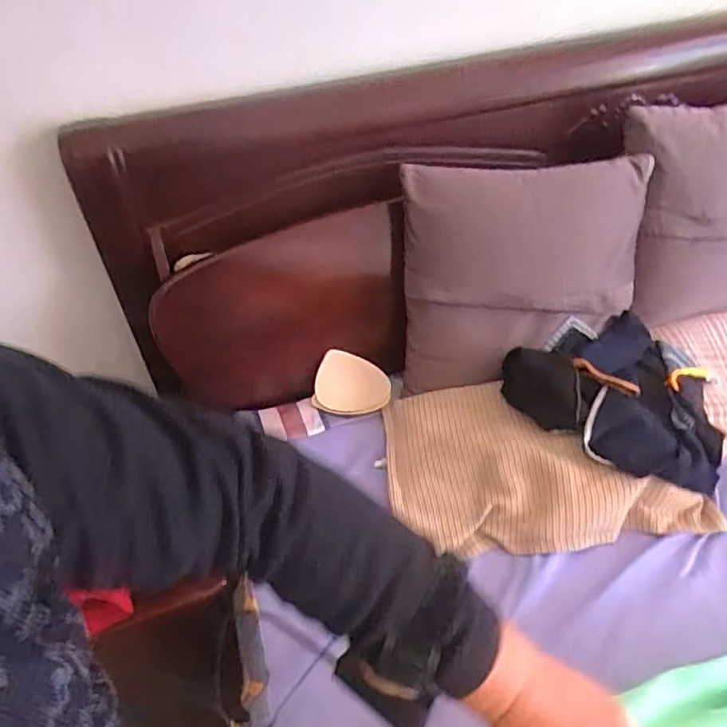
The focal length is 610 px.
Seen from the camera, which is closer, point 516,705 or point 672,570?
point 516,705

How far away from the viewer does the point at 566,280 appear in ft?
3.77

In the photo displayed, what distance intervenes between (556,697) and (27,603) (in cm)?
31.0

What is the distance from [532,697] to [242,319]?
1.28m

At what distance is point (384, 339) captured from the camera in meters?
1.43

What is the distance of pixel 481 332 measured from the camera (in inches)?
41.05

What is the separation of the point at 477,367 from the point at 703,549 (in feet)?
1.44

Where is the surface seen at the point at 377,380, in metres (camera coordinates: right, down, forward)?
(0.025, 0.031, 1.089)

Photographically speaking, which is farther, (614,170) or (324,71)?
(324,71)

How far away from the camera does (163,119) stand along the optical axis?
1037 mm

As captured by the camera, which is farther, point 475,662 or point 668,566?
point 668,566

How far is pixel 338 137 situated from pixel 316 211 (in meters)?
0.14

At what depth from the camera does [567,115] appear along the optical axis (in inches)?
45.84

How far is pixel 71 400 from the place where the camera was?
289 millimetres

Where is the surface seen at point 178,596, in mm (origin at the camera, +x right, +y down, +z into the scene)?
(-265, 334, 868)

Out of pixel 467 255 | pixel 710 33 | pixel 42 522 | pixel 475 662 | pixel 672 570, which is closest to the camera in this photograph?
pixel 42 522

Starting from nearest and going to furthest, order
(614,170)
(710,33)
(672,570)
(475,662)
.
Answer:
(475,662) < (672,570) < (614,170) < (710,33)

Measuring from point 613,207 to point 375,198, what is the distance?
41.0 cm

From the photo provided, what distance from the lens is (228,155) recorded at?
1.15m

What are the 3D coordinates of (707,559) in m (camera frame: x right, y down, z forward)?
(0.479, 0.272, 0.845)

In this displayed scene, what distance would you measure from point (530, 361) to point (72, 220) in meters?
0.78

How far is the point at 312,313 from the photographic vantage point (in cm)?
149.8

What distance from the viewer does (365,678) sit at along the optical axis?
40.7 centimetres
